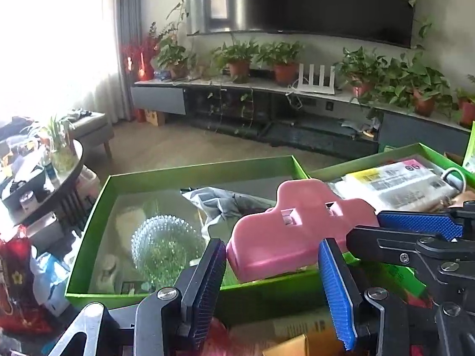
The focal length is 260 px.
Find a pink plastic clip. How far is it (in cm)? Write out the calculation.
Location: (300, 227)
Edges: (279, 186), (313, 264)
Size in the image = √((313 - 279)² + (264 - 186)²) = 85 px
True size ≈ 4.6 cm
Depth = focal length × true size / size in the image = 260 × 4.6 / 85 = 14.1 cm
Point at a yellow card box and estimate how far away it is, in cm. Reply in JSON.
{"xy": [309, 352], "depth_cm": 13.5}
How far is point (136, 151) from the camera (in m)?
1.74
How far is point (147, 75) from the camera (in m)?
2.00
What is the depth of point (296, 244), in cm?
12.5
